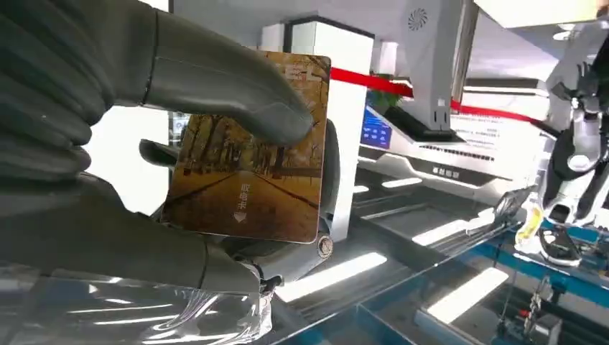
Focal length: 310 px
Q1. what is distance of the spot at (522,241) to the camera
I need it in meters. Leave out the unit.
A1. 1.93

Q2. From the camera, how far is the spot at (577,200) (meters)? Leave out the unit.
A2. 1.58

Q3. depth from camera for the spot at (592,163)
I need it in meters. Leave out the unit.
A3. 1.51

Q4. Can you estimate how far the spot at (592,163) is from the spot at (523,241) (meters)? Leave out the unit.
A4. 0.62

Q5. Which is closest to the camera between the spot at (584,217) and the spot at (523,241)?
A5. spot at (584,217)

